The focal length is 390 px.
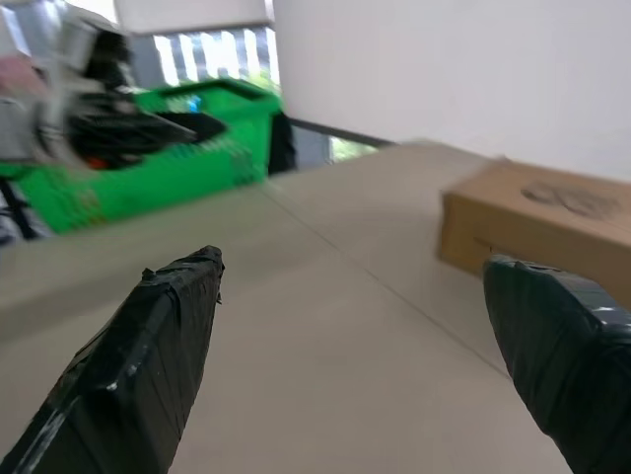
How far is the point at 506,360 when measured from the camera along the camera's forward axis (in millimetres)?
90

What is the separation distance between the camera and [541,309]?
0.243 ft

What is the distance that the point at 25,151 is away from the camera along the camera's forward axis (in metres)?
0.315

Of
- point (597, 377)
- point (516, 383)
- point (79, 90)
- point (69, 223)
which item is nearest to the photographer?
point (597, 377)

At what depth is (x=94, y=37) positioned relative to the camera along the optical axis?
28.6cm

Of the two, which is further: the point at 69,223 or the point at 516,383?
the point at 69,223

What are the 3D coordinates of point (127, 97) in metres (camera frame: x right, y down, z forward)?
(-0.154, -0.117, 0.324)

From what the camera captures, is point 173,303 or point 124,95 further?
point 124,95

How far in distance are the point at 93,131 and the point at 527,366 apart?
0.328 meters

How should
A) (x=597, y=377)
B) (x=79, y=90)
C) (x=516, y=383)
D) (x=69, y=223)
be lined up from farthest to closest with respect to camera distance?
(x=69, y=223), (x=79, y=90), (x=516, y=383), (x=597, y=377)

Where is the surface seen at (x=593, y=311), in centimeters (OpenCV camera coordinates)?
(4.7, 1.3, 6.5)

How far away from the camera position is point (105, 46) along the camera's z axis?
29.8 centimetres

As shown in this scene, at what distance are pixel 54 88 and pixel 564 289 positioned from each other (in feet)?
1.158

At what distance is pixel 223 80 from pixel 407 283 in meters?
0.590

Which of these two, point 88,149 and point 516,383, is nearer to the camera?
point 516,383

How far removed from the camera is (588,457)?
6.5 centimetres

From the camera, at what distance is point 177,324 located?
7.1 cm

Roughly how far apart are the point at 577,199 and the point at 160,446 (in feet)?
1.195

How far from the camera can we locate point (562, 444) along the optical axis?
71mm

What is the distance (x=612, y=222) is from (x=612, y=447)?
0.287 metres

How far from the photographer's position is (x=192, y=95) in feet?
2.556

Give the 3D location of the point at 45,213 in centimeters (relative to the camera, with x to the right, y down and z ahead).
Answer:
(-35.2, -3.1, 51.3)
